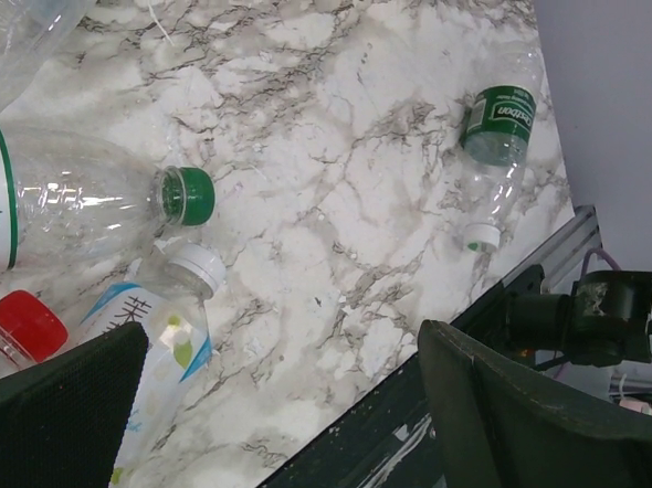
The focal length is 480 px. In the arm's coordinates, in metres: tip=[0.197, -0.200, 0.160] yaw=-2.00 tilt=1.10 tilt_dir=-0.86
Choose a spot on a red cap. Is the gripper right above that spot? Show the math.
Red cap: at (21, 315)
Spot straight below the gripper: (156, 322)
Gap right in the picture ≈ -0.052 m
Gap up in the picture ≈ 0.004 m
Picture right, in the arm's axes = (cos(yaw), sin(yaw)) = (cos(-2.00), sin(-2.00)) = (-0.416, -0.909)
Picture up, in the arm's axes = (-sin(yaw), cos(yaw)) = (0.909, -0.416)
Move = gap right · picture right + gap up · picture up = -0.052 · (-0.416, -0.909) + 0.004 · (0.909, -0.416) = (0.025, 0.046) m
Goal = tip + move = (0.197, -0.200) + (0.025, 0.046) = (0.222, -0.154) m
Length of the move = √(0.025² + 0.046²) = 0.052 m
Lined up (within 0.02 m)? 0.052 ≥ 0.02, so no
